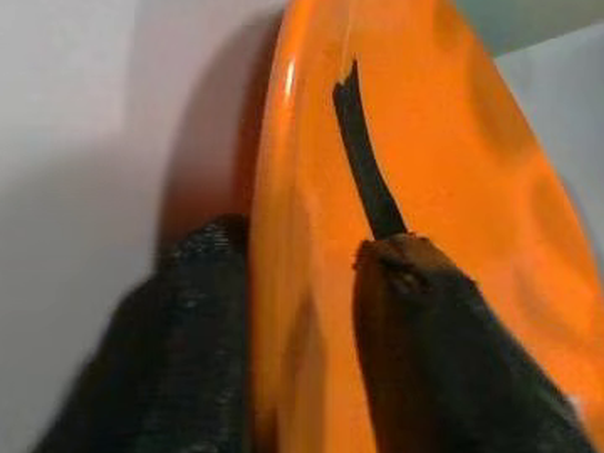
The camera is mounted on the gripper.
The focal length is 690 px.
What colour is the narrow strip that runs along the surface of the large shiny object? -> The narrow strip is black.
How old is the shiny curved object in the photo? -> The photo can't tell me how old it is.
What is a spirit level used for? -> A spirit level is used to check whether a surface is perfectly horizontal or vertical.
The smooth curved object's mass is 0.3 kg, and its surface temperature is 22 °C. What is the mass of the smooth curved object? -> 0.3 kg
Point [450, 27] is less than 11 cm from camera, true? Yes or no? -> No.
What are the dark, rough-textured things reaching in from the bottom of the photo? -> They look like the two fingers of the gripper.
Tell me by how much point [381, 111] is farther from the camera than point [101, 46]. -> 7.6 cm.
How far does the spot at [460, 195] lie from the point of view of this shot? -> 21.5 cm.
